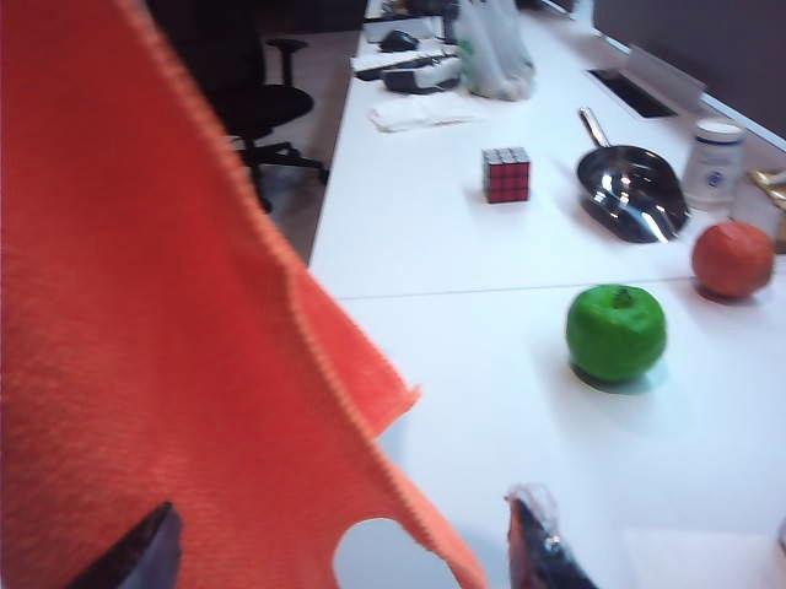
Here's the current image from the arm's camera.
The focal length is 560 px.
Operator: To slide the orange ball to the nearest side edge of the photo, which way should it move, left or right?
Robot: right
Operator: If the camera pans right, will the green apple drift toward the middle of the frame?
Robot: yes
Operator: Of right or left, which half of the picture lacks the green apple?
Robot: left
